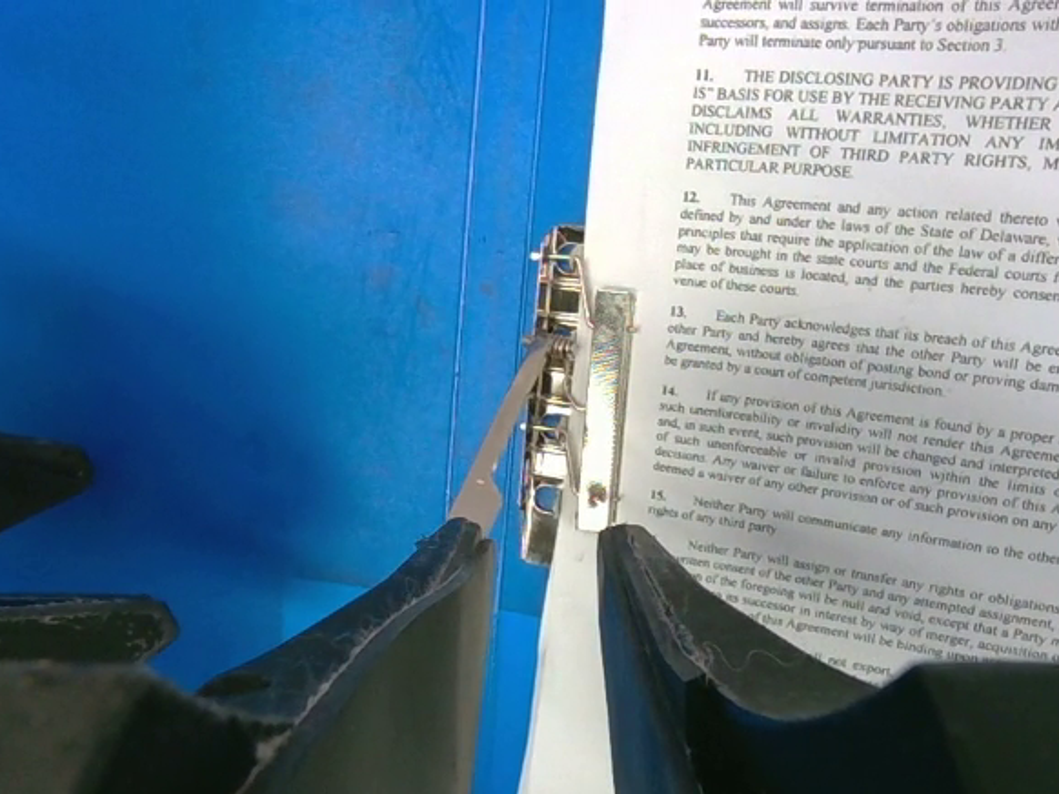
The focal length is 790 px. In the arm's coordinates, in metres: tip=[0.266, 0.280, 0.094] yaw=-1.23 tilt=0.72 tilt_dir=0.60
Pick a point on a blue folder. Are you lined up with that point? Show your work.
Blue folder: at (184, 210)
Going straight down, the gripper lands at: (606, 450)
Gap right in the picture ≈ -0.135 m
Gap up in the picture ≈ 0.070 m
Picture right, in the arm's axes = (cos(yaw), sin(yaw)) = (cos(-1.23), sin(-1.23)) = (0.334, -0.942)
Picture up, in the arm's axes = (-sin(yaw), cos(yaw)) = (0.942, 0.334)
Move = gap right × picture right + gap up × picture up = -0.135 × (0.334, -0.942) + 0.070 × (0.942, 0.334) = (0.021, 0.151) m
Target = tip + move = (0.266, 0.280) + (0.021, 0.151) = (0.287, 0.431) m
Length of the move = √(0.021² + 0.151²) = 0.152 m
Lined up (within 0.02 m)? 0.152 ≥ 0.02, so no
